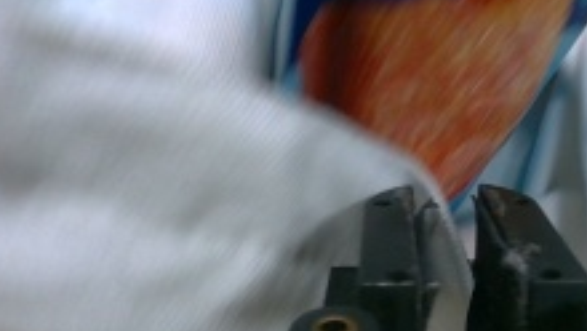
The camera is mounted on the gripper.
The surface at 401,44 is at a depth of 11.5 centimetres.
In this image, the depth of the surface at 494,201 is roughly 9.6 centimetres.
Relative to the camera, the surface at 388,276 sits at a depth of 7.6 centimetres.
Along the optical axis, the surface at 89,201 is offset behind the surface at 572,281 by 6.8 centimetres.
